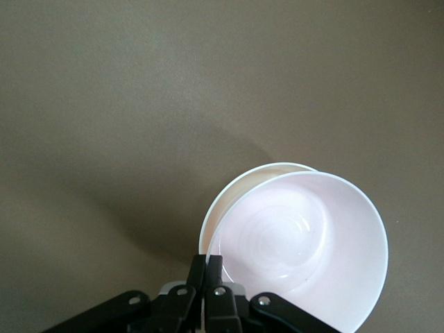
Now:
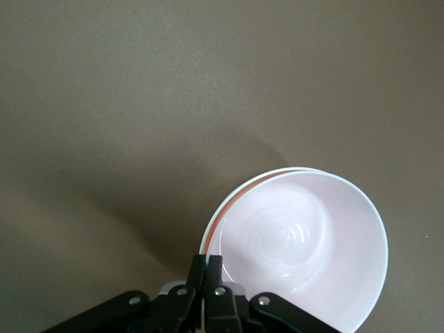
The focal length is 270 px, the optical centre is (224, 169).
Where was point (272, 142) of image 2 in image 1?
[253, 145]
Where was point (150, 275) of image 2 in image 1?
[148, 273]
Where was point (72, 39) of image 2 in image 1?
[68, 63]
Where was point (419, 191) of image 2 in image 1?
[390, 182]
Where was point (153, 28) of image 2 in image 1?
[140, 49]
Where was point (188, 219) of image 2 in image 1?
[181, 219]
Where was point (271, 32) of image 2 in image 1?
[246, 48]
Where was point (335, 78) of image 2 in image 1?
[306, 85]
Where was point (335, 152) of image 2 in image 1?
[311, 151]
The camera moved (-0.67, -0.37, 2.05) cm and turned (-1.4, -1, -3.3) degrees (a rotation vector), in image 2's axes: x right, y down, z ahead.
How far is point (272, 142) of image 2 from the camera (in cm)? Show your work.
Same point in image 1: (253, 145)
Lens distortion: small
Corrected for the turn = (253, 145) rotated by (1.4, 1, 3.3) degrees = (259, 140)
Parallax in x = 259 − 272 = -13 px
Pixels from centre = 259 − 224 = 35 px
Depth = (focal length × move right − pixels from centre × move ahead) ÷ parallax = (270 × (-0.67) − 35 × 2.05) ÷ (-13) = (-180.9 − 71.75) ÷ (-13) = -252.65 ÷ (-13) = 19.4 cm
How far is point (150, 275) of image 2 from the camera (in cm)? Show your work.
Same point in image 1: (148, 273)
Lens distortion: small
Corrected for the turn = (148, 273) rotated by (1.4, 1, 3.3) degrees = (148, 261)
Parallax in y = 261 − 275 = -14 px
Pixels from centre = 261 − 169 = 92 px
Depth = (focal length × move down − pixels from centre × move ahead) ÷ parallax = (270 × (-0.37) − 92 × 2.05) ÷ (-14) = (-99.9 − 188.6) ÷ (-14) = -288.5 ÷ (-14) = 20.6 cm
